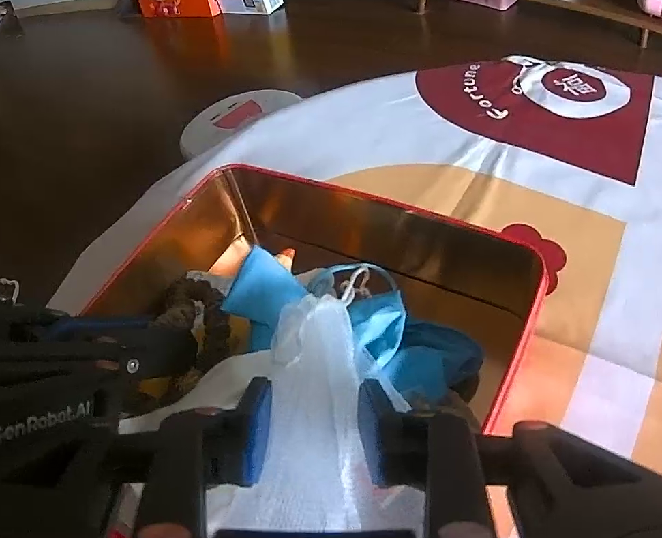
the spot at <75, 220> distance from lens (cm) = 124
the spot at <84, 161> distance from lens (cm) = 142
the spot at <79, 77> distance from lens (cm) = 186
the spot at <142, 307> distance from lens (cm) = 25
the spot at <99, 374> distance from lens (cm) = 12
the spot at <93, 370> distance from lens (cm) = 12
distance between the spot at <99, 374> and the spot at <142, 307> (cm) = 14
